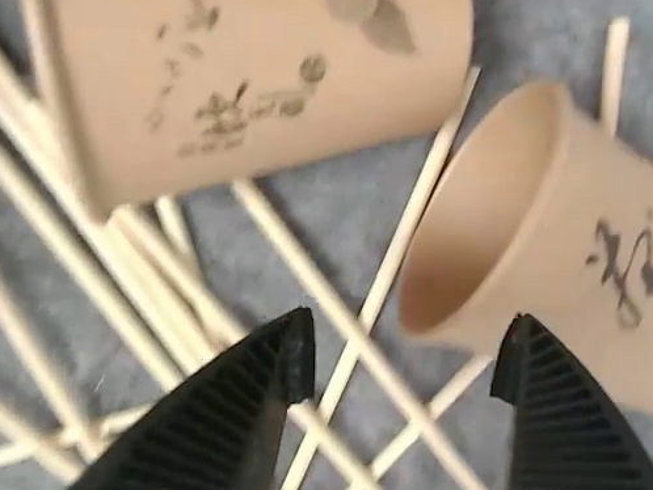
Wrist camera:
**What's the distance from my viewpoint to the spot at pixel (x=484, y=385)?**
21.9 cm

**Range to the spot at pixel (x=55, y=375)?**
19.9 cm

**What is the distance between the camera and the spot at pixel (x=168, y=319)?**
19.3 cm

**How far is the spot at pixel (x=533, y=1) from me, looking through this camera?**
18.7 cm

**The spot at pixel (x=441, y=254) is it farther from camera than the spot at pixel (x=648, y=426)?**
no

**Estimate depth: the spot at pixel (x=614, y=453).**
9.0 cm

**How distant is the spot at pixel (x=614, y=453) from the spot at pixel (x=648, y=426)?**
16.9 cm

